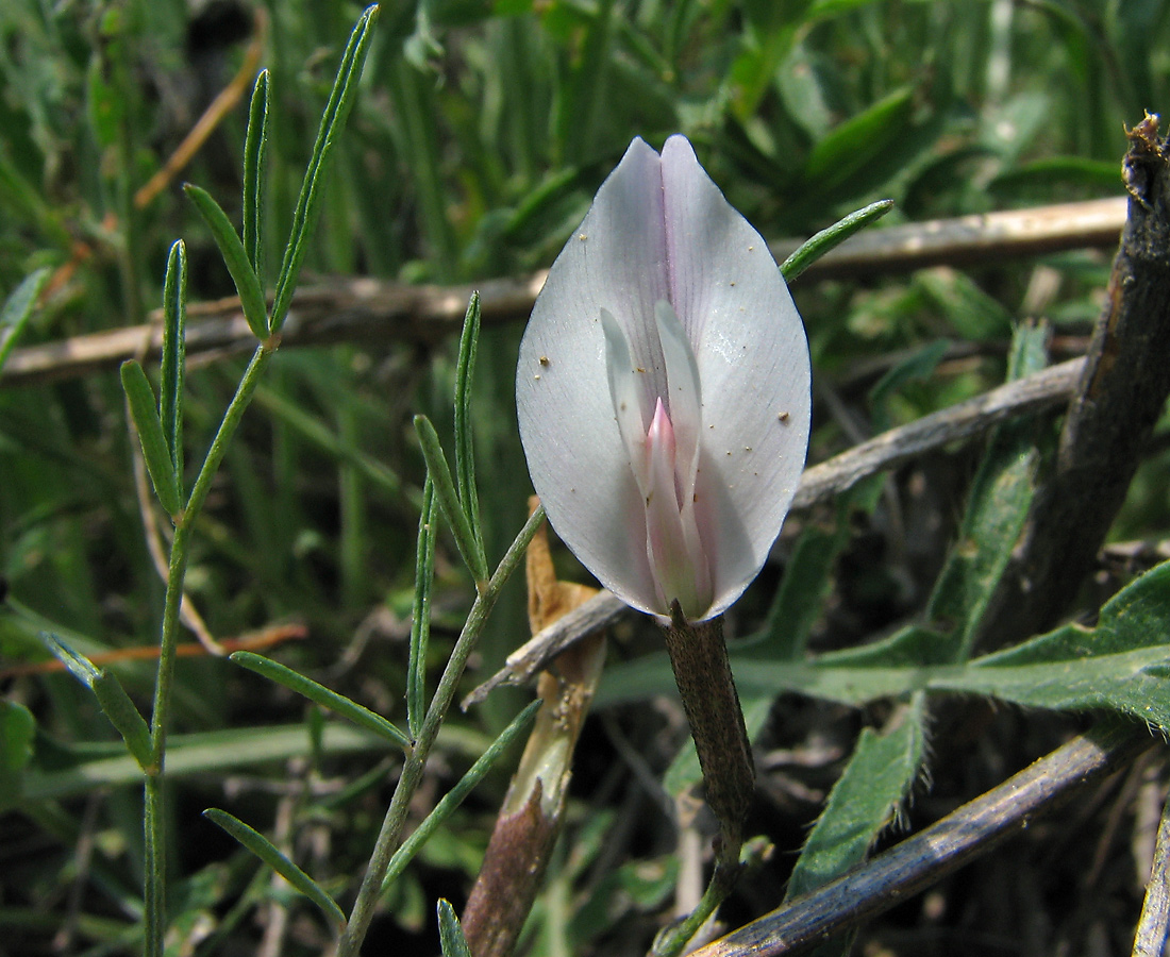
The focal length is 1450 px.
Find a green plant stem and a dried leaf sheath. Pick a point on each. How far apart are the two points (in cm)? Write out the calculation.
Green plant stem: pixel (424, 743), depth ≈ 6.8 cm
Dried leaf sheath: pixel (536, 771), depth ≈ 8.0 cm
Gap in the image plane ≈ 0.6 cm
Depth gap = 8.0 - 6.8 = 1.2 cm
Distance = √(gap in the image plane² + depth gap²) = √(0.6² + 1.2²) = 1.3 cm
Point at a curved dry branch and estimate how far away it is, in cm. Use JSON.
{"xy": [819, 490], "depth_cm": 9.1}
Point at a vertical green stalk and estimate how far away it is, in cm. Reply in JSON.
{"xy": [171, 641], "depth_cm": 6.9}
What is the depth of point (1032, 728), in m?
0.111
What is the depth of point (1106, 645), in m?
0.082
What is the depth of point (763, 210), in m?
0.120
